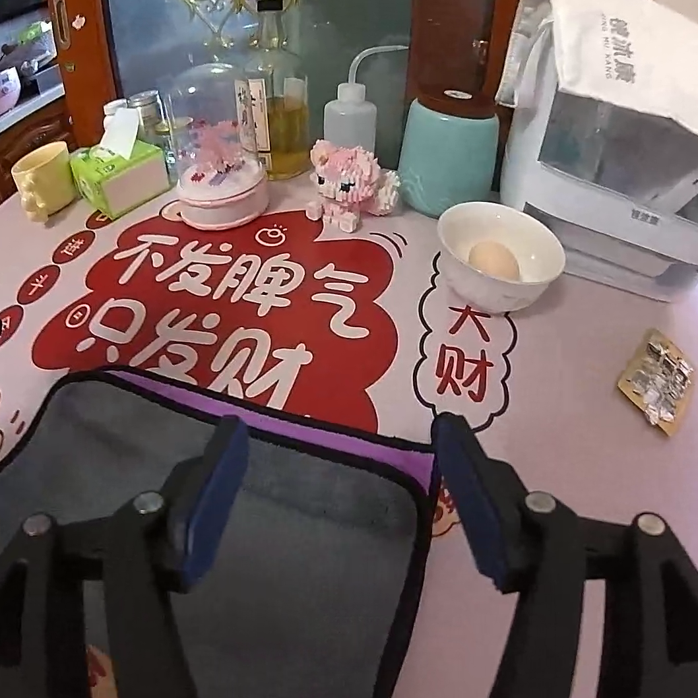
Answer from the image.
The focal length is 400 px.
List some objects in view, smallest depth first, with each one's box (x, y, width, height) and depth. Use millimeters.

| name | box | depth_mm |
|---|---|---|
| small gold packet | [618, 329, 75, 107] | 285 |
| brown egg | [468, 240, 53, 41] | 318 |
| white bowl | [437, 202, 128, 112] | 323 |
| teal canister | [398, 89, 101, 128] | 382 |
| pink block figurine | [305, 140, 94, 93] | 390 |
| glass dome | [166, 62, 99, 141] | 392 |
| yellow mug | [11, 141, 66, 81] | 408 |
| green tissue pack | [70, 140, 102, 80] | 415 |
| white squeeze bottle | [323, 45, 84, 107] | 416 |

